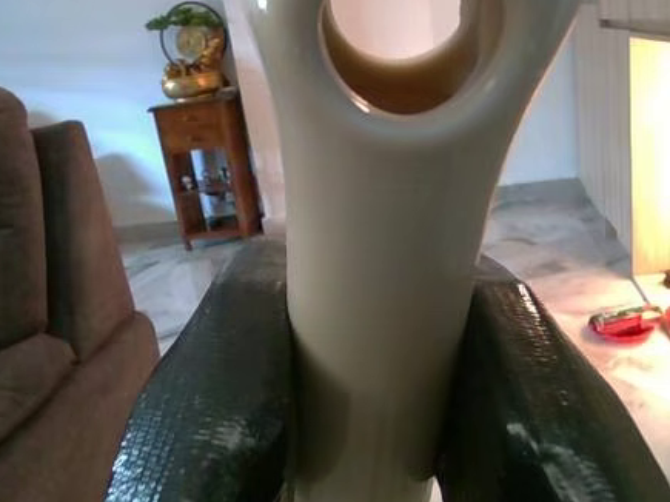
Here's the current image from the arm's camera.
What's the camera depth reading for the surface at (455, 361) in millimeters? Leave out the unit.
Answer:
67
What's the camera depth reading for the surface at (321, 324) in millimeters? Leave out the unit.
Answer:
69
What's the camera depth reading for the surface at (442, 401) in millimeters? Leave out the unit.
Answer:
70
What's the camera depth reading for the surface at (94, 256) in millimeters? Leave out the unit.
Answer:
977
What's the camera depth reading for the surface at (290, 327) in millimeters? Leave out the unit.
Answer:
71
